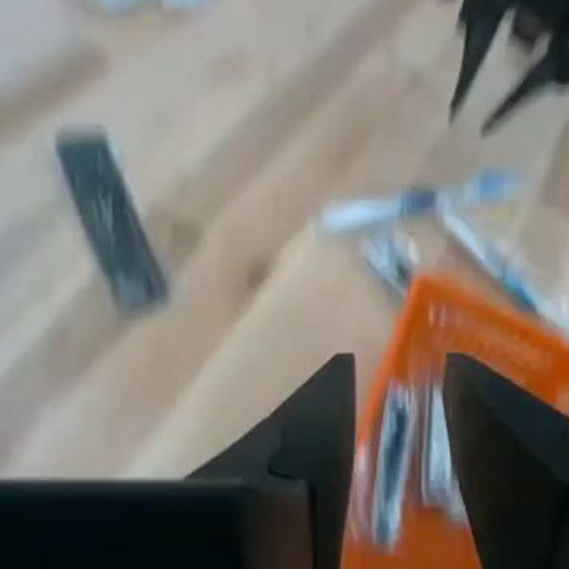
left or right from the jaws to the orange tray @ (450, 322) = right
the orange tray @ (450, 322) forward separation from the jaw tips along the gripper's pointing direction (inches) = 7
